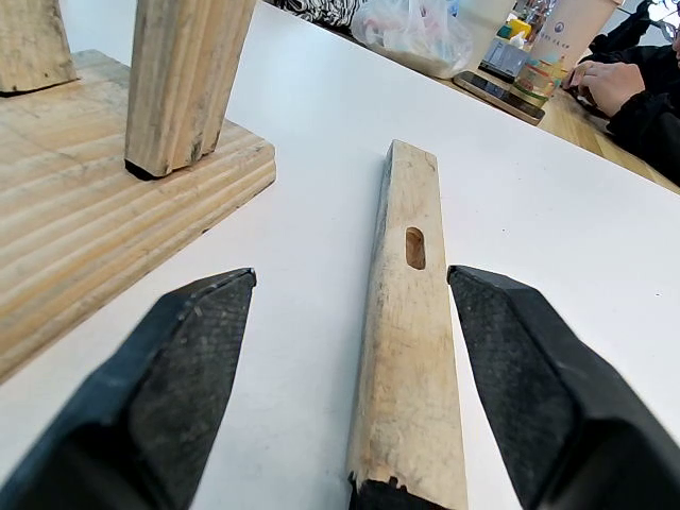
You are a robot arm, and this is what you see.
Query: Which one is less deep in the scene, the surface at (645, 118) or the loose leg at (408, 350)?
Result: The loose leg at (408, 350)
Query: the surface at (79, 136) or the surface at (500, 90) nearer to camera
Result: The surface at (79, 136)
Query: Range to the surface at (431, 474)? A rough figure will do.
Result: 10 centimetres
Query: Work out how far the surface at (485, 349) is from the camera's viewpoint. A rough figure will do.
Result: 8 centimetres
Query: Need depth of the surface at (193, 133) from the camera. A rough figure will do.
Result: 15 centimetres
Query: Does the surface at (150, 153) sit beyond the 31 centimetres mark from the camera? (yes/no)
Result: No
